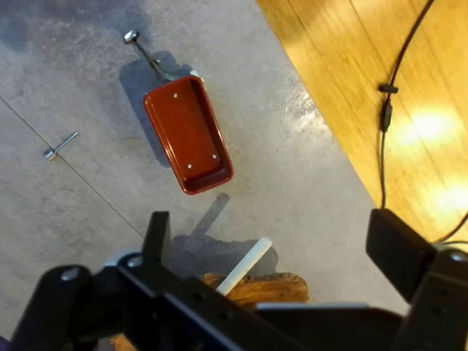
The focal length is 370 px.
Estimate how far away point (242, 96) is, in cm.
33.8
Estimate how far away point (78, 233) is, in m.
0.391
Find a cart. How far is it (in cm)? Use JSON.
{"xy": [189, 132], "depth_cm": 33.9}
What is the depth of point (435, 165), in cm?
119.8
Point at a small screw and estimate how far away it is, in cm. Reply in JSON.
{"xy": [61, 147], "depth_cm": 34.5}
